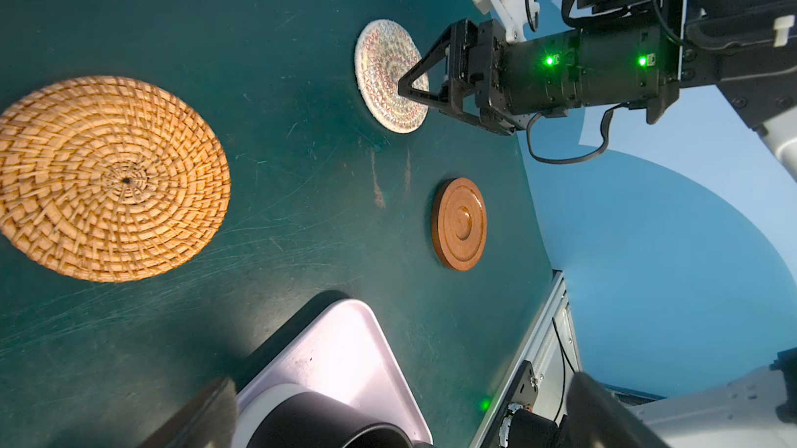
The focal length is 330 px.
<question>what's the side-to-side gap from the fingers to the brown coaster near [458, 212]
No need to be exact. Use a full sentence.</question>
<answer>For the fingers to line up with the brown coaster near [458, 212], the hand should shift 8 cm right.</answer>
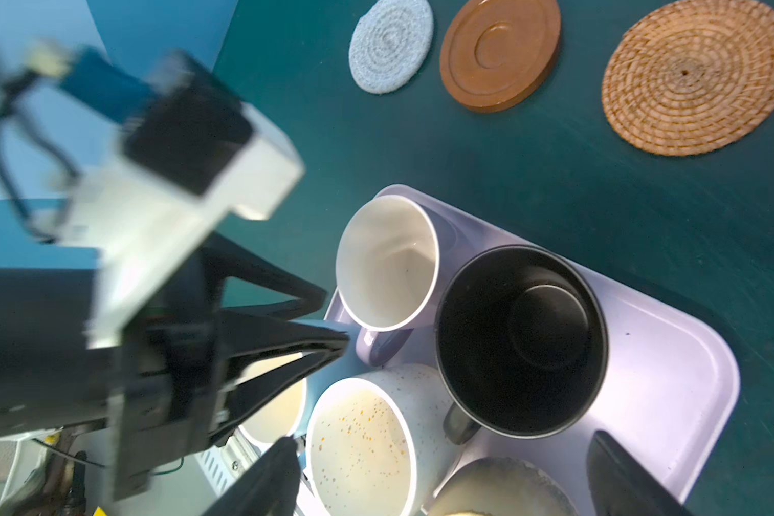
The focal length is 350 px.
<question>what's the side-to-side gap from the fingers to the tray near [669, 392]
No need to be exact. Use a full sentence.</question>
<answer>For the fingers to line up with the tray near [669, 392], the hand should shift 15 cm right.</answer>
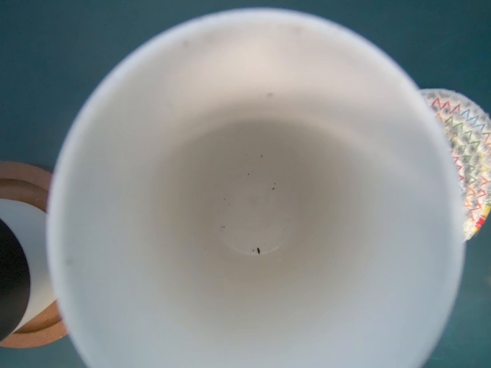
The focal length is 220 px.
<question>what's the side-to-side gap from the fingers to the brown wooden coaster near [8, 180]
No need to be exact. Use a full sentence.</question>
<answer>For the fingers to line up with the brown wooden coaster near [8, 180], the hand should shift 16 cm left.</answer>
